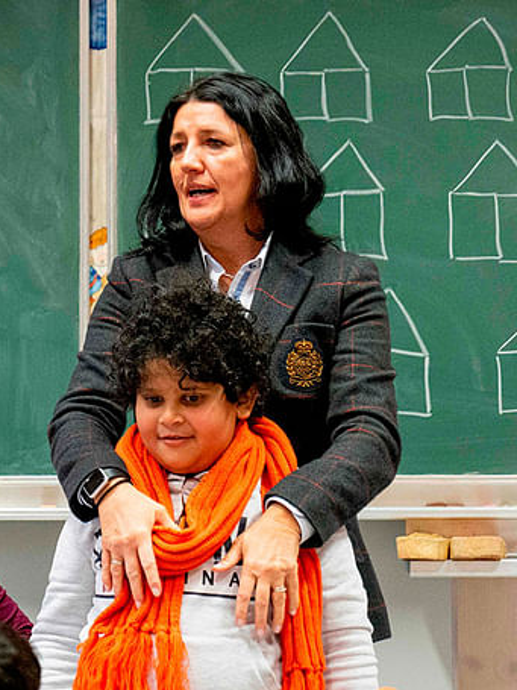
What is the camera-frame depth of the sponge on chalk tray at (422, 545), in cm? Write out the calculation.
Edge pixels: (396, 547), (449, 546)
Real size parallel to the image plane ≈ 8.8 cm
Size in the image = √((449 - 396)² + (547 - 546)²) = 53 px
Focal length ≈ 2940 px
Depth = focal length · real size / size in the image = 2940 · 8.8 / 53 = 488.2 cm
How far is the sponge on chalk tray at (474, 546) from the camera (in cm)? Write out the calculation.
Edge pixels: (448, 548), (506, 547)
Real size parallel to the image plane ≈ 9.6 cm
Size in the image = √((506 - 448)² + (548 - 547)²) = 58 px
Depth = focal length · real size / size in the image = 2940 · 9.6 / 58 = 486.6 cm
